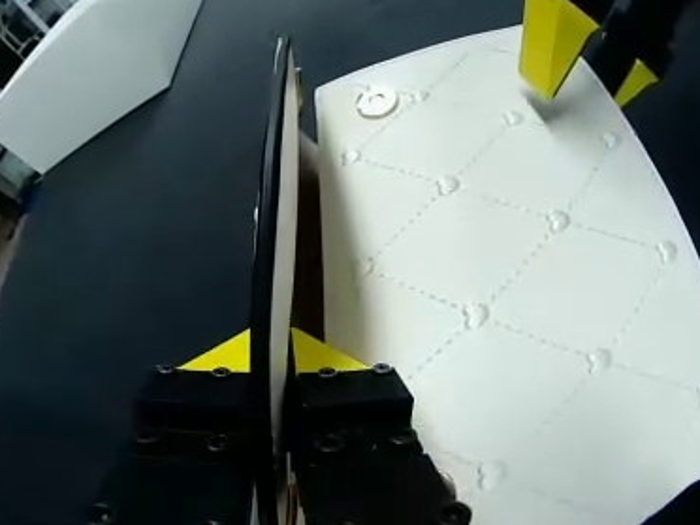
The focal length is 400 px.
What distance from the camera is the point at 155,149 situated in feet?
1.191

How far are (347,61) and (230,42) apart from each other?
20.7 cm

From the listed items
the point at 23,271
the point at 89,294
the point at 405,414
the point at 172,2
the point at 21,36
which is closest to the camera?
the point at 405,414

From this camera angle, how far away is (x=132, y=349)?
0.813 feet

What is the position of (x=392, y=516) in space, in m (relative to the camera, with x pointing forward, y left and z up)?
(0.059, -0.009, -0.044)

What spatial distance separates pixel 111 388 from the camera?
23.8cm

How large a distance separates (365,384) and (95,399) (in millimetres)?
251

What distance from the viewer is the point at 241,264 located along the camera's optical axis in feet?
0.807

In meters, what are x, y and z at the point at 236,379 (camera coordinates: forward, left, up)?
(0.089, 0.026, -0.028)

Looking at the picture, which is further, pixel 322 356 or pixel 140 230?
pixel 140 230

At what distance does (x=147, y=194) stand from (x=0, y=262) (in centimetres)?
333.4

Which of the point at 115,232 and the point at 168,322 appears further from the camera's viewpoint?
the point at 115,232

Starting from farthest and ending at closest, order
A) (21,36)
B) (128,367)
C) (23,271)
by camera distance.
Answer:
1. (21,36)
2. (23,271)
3. (128,367)

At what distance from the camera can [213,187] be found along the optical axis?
29.3cm

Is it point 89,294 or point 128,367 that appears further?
point 89,294

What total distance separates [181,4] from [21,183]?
3188 millimetres

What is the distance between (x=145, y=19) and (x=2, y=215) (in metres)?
3.585

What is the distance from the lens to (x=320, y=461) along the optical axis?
0.071 meters

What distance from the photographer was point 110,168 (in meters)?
0.391

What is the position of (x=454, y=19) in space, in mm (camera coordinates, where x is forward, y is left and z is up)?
(271, -93, 188)

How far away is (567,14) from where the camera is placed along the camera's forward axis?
11.1 centimetres

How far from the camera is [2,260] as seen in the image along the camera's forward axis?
7.753 feet

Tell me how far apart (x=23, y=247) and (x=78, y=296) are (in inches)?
8.93
